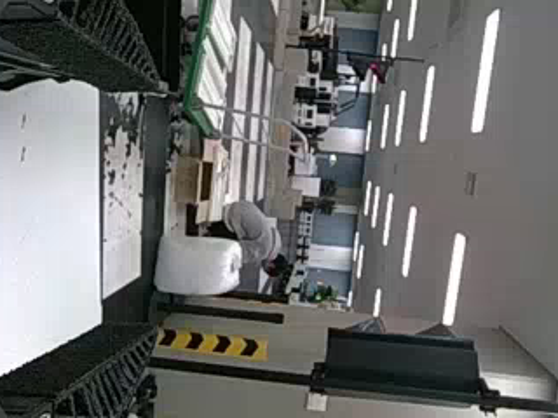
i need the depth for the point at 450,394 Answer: Around 162.9 cm
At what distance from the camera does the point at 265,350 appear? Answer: Around 255.8 cm
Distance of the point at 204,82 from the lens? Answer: Around 259.6 cm
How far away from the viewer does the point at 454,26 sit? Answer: Around 537.9 cm
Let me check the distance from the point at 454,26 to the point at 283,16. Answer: Around 272.2 cm
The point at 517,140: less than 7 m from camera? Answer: Yes
